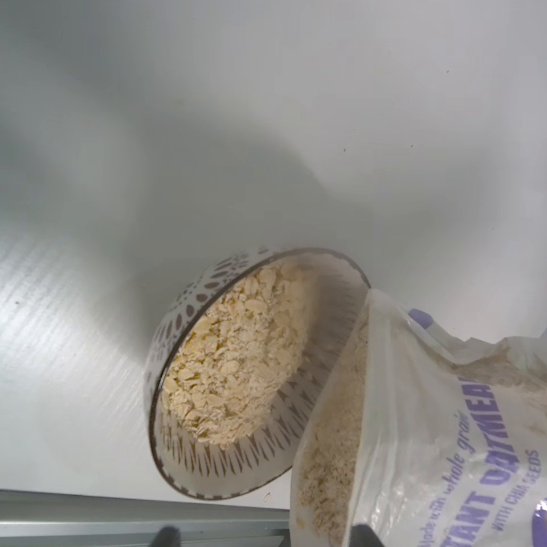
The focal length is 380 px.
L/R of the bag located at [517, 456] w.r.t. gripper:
Right.
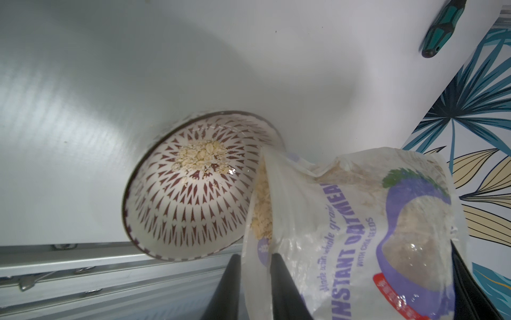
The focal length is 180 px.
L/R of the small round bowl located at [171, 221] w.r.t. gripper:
Left.
